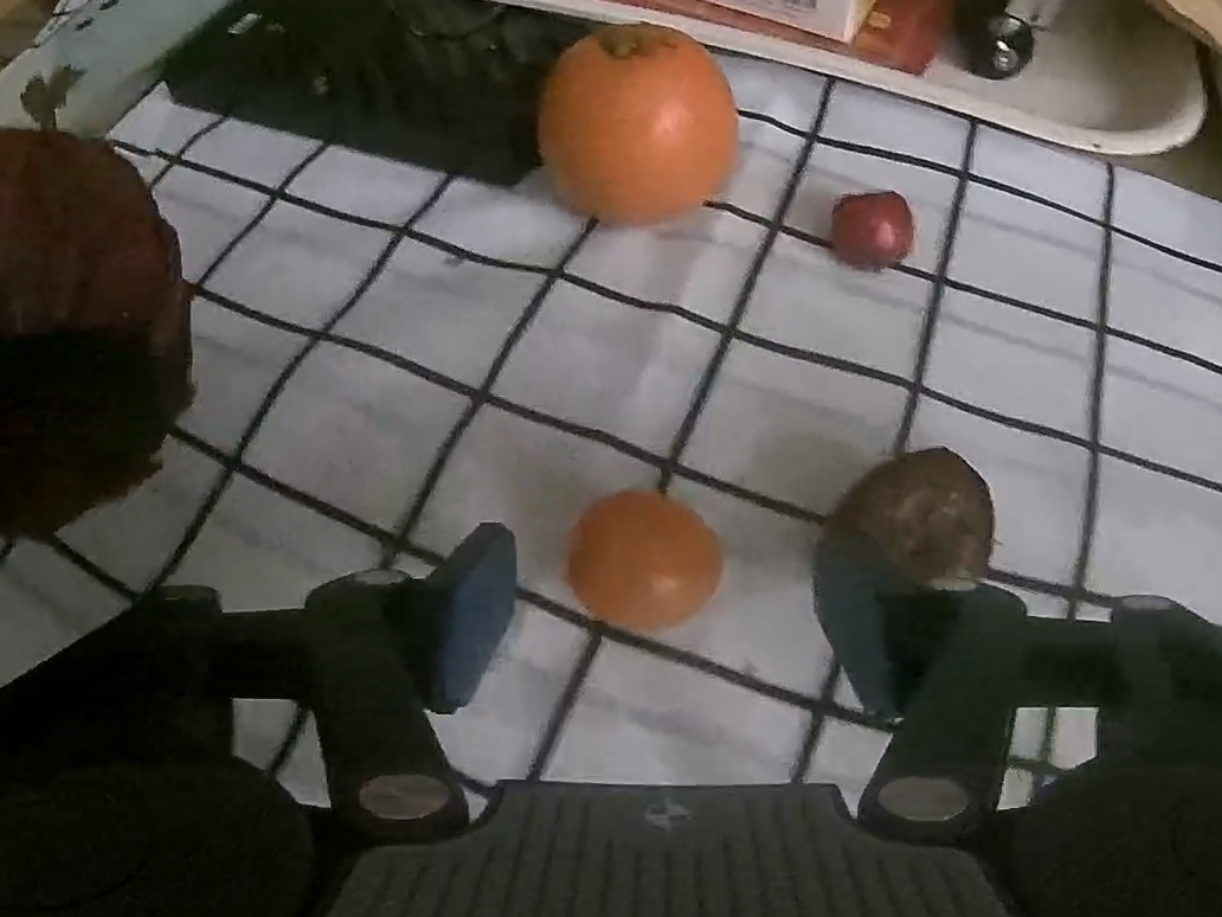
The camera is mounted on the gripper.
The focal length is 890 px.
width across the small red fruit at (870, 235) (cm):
2.1
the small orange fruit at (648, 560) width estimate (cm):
2.8
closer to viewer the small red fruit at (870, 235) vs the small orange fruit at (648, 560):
small orange fruit
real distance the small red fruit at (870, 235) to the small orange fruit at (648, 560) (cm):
10.5
